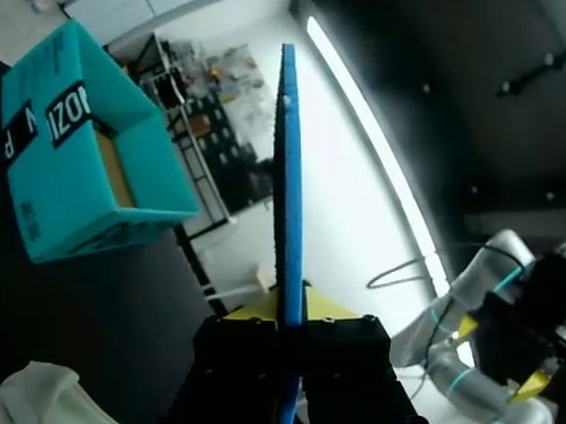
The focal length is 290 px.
Determine whether the point at (357, 57) or the insole at (289, 189) is closer to the camera.
the insole at (289, 189)
i need the depth for the point at (388, 89)
(in feet)
9.7 ft
How far would I have to move to get from the point at (357, 57) to the insole at (289, 189) in a straight line (feet)?
11.5 ft
how much further is the point at (256, 117) than the point at (154, 155) from the cam
(in feet)
7.5 ft
Between the point at (438, 49) and the point at (362, 209), which is at greater depth?
the point at (362, 209)
What's the z-distance of the point at (265, 125) from the camera (feet)?
9.9 ft
